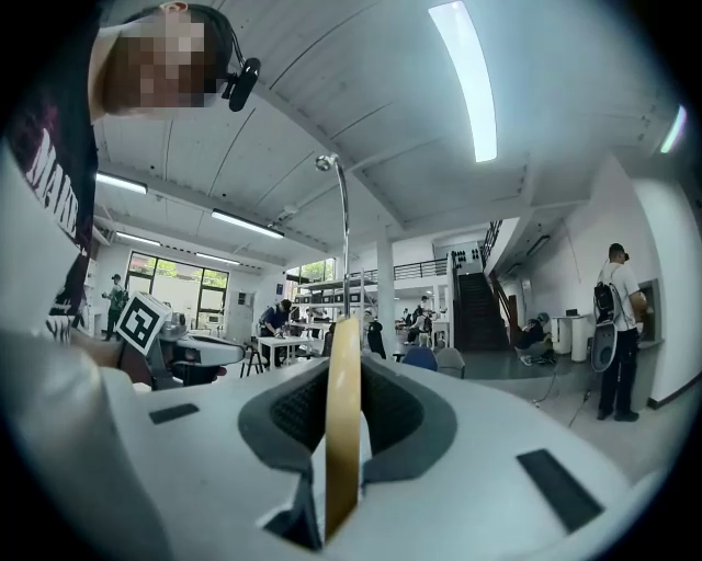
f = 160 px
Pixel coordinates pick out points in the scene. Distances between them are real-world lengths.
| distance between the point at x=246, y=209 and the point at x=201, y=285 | 4.12 metres |
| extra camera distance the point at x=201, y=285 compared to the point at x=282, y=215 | 2.01 metres |
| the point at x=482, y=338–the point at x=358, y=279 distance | 3.72 metres |
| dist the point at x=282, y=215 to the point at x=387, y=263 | 1.92 metres |
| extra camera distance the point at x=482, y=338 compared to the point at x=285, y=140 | 2.22 metres |
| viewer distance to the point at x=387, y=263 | 2.83 metres |
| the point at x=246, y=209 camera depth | 2.34 metres |
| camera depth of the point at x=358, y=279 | 2.64 metres |
